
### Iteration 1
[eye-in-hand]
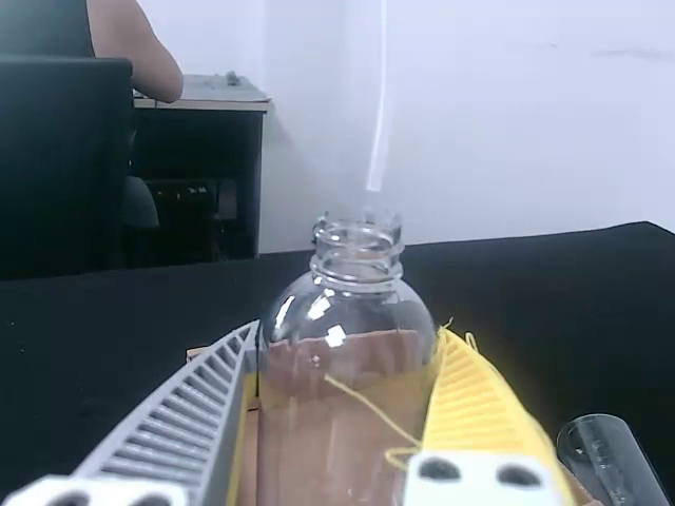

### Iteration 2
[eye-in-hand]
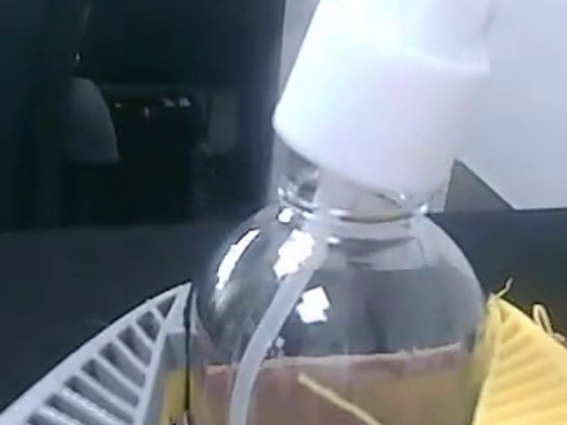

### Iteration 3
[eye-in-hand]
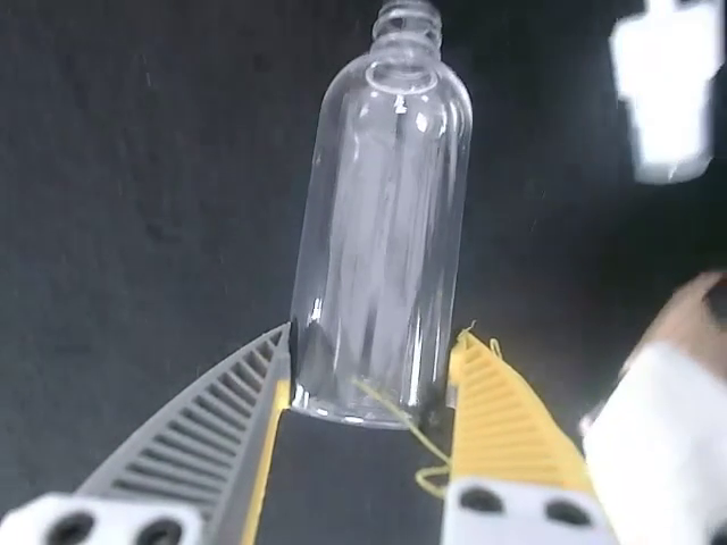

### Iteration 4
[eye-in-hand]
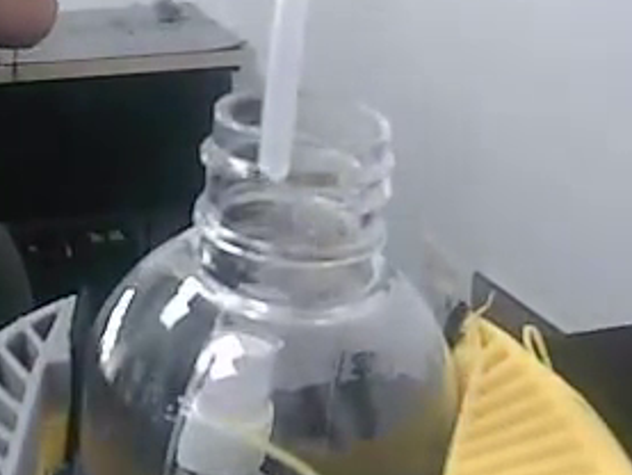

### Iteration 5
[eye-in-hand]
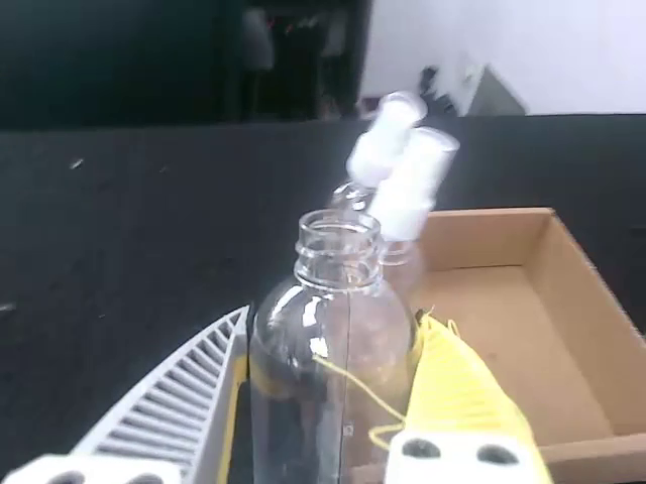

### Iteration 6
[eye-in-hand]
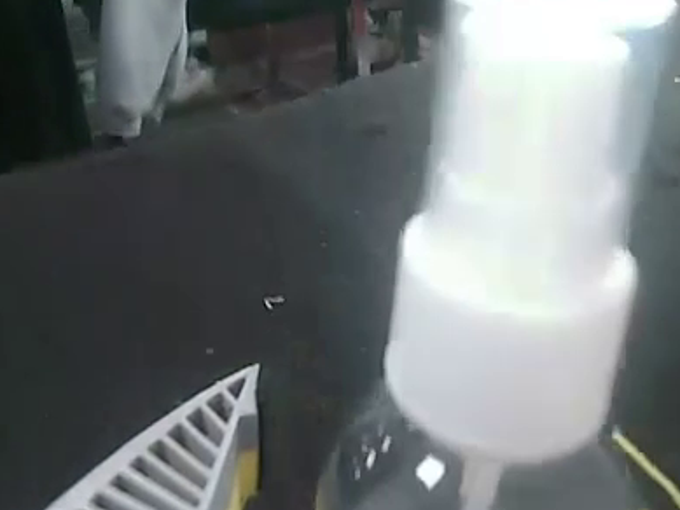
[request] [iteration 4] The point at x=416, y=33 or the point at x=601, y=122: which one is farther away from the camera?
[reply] point at x=416, y=33
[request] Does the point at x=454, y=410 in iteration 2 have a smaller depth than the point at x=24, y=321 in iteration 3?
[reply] yes
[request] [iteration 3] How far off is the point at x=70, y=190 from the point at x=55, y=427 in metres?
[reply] 0.141
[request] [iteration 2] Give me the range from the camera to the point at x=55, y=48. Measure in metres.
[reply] 0.710
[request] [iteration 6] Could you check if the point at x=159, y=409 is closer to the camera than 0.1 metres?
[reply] no
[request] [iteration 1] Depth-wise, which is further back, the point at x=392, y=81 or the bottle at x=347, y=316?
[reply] point at x=392, y=81
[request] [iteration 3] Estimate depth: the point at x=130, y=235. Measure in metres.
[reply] 0.227
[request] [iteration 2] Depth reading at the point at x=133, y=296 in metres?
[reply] 0.437
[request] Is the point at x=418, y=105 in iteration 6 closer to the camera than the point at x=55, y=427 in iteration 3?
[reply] no
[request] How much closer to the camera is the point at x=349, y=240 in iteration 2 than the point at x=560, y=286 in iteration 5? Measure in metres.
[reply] 0.184
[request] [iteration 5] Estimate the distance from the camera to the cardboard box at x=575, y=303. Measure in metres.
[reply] 0.279
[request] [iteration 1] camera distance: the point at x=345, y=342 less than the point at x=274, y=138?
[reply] yes
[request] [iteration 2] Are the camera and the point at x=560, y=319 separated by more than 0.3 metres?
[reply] yes
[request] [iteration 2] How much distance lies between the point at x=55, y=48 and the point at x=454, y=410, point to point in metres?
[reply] 0.666
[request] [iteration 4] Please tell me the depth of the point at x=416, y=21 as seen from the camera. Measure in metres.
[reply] 1.480
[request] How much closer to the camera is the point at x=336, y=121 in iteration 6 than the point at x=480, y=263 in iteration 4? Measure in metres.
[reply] 1.039
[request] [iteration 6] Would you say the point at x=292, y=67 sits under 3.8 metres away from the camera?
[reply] yes
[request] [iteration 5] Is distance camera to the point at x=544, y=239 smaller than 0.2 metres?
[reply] no
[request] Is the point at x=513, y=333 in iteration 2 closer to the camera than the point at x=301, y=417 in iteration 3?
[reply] yes
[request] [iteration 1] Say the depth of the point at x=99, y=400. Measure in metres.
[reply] 0.316
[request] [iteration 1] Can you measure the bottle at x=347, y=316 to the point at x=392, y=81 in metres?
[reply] 1.241
